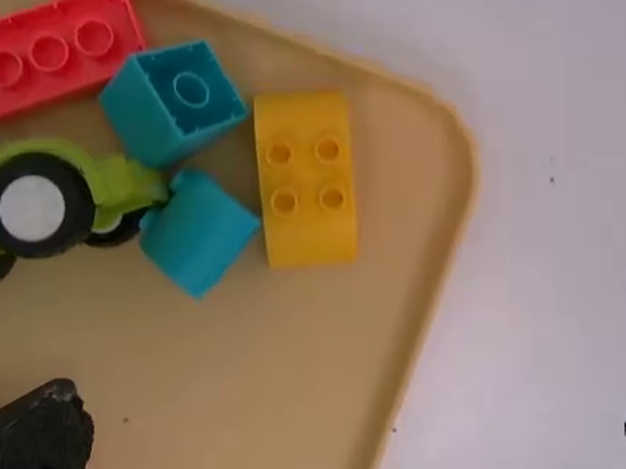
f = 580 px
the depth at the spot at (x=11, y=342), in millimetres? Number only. 218
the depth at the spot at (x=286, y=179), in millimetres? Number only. 198
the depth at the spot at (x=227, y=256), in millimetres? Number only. 192
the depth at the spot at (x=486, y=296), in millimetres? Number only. 222
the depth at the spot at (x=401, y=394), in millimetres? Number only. 218
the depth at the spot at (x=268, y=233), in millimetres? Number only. 199
